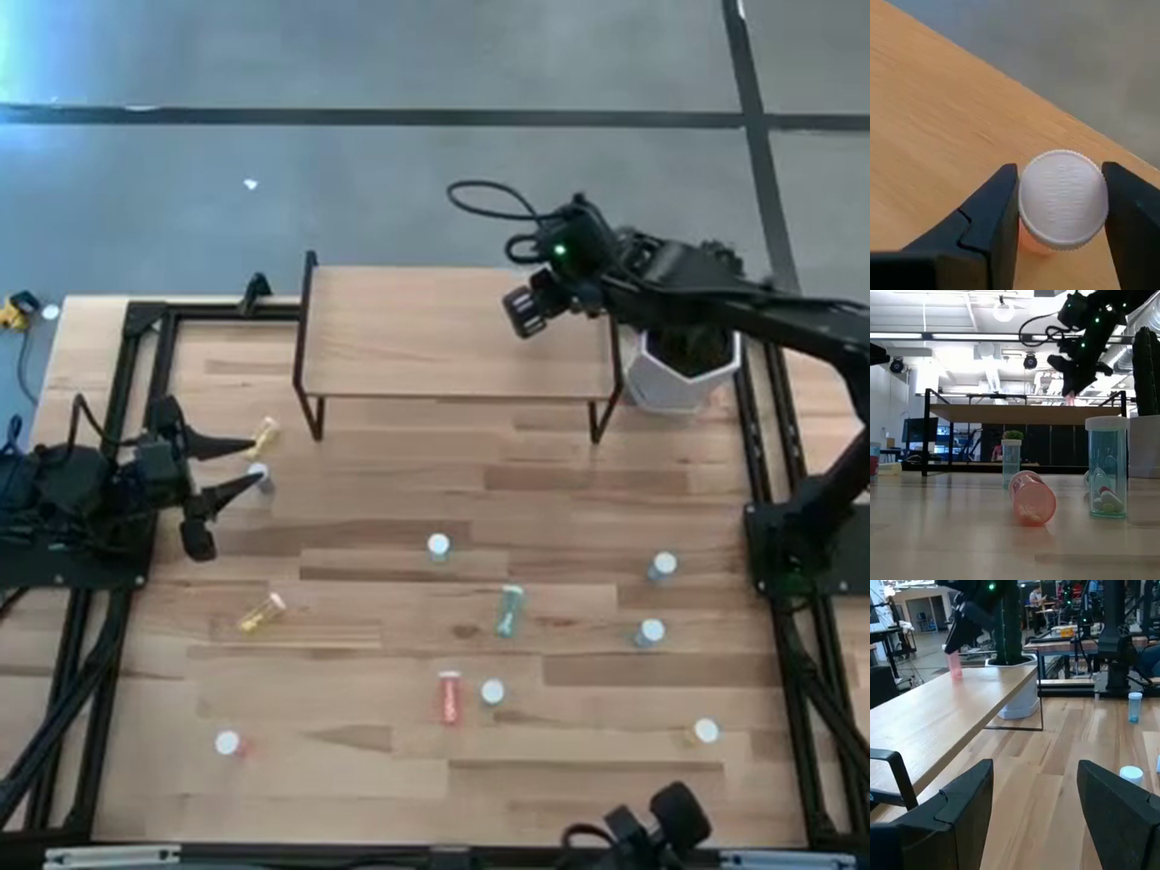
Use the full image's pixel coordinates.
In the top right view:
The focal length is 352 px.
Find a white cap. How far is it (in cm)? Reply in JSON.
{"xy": [1062, 198], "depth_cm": 9.6}
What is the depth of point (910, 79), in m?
0.179
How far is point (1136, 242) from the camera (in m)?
0.075
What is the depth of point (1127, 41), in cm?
144.9
